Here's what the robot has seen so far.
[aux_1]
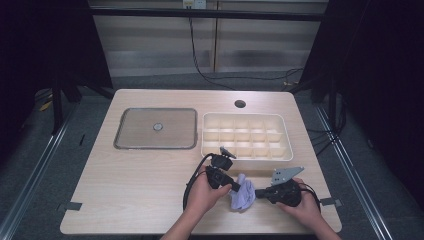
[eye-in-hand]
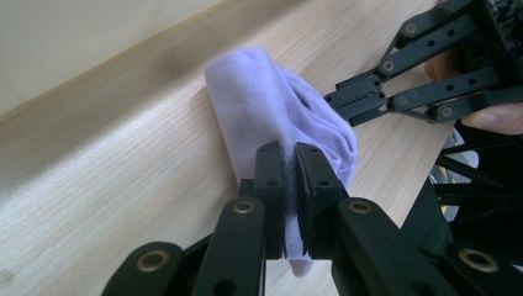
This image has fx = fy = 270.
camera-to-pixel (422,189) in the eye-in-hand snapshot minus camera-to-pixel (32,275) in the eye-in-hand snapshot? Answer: ~0.188 metres
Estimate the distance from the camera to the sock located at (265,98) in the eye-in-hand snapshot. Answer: ~0.096 metres
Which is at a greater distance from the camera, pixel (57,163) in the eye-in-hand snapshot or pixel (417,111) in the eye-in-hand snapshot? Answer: Pixel (417,111) in the eye-in-hand snapshot
